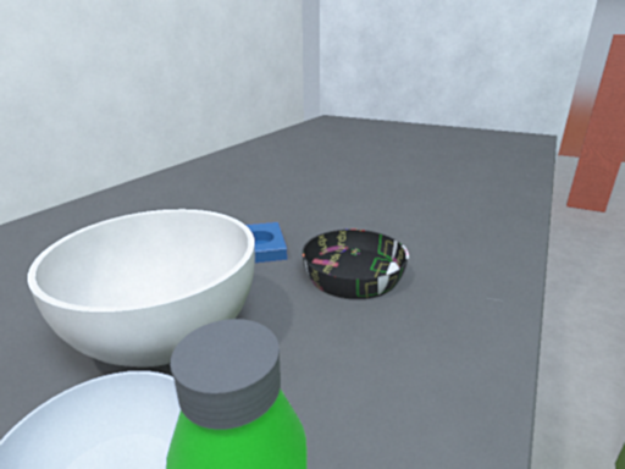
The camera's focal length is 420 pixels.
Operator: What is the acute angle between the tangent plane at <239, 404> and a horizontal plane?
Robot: 90°
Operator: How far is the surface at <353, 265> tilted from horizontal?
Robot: 0°
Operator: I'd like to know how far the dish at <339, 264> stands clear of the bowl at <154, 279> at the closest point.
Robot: 61 mm
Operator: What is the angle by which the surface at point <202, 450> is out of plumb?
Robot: 20°
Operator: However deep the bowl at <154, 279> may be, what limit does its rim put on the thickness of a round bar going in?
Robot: 137 mm
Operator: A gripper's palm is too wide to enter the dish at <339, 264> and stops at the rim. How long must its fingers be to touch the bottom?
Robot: 20 mm
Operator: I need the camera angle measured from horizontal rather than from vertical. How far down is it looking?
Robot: 26°
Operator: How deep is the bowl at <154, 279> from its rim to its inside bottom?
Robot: 73 mm
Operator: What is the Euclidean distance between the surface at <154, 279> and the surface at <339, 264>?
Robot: 171 mm
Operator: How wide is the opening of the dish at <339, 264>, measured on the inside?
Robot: 96 mm
